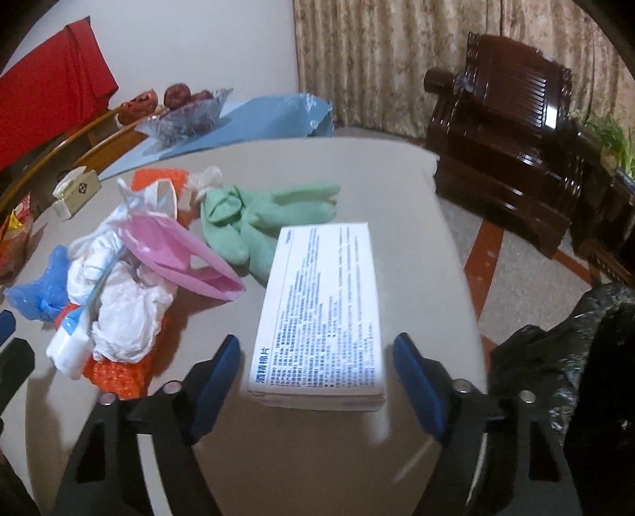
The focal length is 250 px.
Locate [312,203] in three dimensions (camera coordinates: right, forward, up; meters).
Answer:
(-0.004, 0.207, 0.046)

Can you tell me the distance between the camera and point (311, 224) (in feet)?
0.650

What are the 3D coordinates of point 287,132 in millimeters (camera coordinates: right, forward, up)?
(-74, 561, 314)

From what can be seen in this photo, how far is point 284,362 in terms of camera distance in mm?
96

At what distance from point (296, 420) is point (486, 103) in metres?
1.672

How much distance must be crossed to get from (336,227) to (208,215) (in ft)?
0.382

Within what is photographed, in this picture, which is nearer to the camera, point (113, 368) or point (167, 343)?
point (113, 368)

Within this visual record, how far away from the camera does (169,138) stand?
1.516ft

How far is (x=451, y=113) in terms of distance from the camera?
84.4cm

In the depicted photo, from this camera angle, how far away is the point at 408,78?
1.427 meters

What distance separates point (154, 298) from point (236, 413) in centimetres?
7.5

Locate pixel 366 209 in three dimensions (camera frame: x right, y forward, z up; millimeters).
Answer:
(44, 215, 43)

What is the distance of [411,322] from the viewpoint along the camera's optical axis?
0.444ft

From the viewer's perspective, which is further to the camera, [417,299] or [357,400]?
[417,299]

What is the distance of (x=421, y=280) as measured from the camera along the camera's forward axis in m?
0.156

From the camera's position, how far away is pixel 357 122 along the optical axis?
195.3 centimetres

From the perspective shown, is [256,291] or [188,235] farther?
[256,291]

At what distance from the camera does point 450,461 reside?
0.123 feet

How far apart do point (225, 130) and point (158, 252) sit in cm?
47.3

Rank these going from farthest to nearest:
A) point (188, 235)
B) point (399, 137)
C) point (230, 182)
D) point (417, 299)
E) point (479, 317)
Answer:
1. point (399, 137)
2. point (479, 317)
3. point (230, 182)
4. point (417, 299)
5. point (188, 235)

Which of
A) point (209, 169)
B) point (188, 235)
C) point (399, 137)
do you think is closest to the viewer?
point (188, 235)

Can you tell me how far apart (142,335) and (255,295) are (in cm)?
7.8

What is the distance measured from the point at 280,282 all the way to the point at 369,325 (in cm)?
5.0
